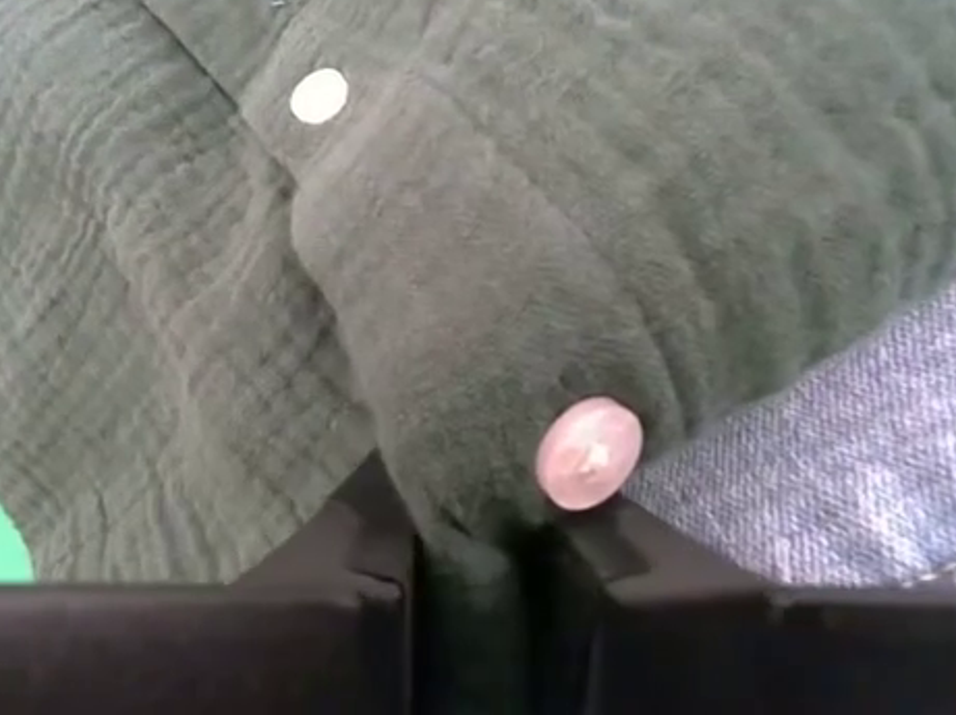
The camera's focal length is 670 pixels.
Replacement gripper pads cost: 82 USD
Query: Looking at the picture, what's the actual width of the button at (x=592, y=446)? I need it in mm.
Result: 13
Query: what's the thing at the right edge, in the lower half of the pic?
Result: That's a piece of blue denim-like fabric.
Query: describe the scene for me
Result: A dark green crinkled garment with light-colored round fasteners fills most of the view, and part of it sits between the black gripper jaws at the bottom. Bluish denim-like fabric shows on the right, and a bit of bright green is visible at the left edge.
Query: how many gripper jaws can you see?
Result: Two jaws
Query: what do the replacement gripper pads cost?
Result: 82 USD
